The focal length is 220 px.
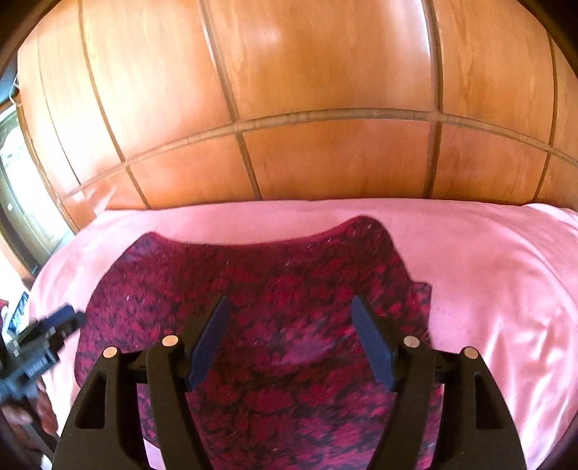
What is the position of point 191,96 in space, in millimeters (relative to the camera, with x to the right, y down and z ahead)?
(-204, -296, 348)

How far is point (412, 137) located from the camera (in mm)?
359

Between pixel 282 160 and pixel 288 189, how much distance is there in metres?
0.07

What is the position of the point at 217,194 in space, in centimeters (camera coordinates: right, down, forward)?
(-18.5, -12.0, 52.5)

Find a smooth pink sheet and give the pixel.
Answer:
[499,289]

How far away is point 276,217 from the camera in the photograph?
1.318 feet

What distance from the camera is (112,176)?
51.3 centimetres

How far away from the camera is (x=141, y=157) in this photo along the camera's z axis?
0.46m

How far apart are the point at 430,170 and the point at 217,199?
0.51 m

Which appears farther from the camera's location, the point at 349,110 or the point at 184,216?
the point at 184,216

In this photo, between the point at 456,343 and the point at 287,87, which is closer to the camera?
the point at 456,343

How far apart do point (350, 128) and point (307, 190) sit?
0.17 m

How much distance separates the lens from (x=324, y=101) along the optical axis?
0.34 meters

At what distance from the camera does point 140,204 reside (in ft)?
1.91

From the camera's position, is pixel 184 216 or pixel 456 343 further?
pixel 184 216

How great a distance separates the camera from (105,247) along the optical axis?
1.448 ft

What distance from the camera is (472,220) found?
31.5 centimetres

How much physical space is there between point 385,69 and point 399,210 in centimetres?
26.0
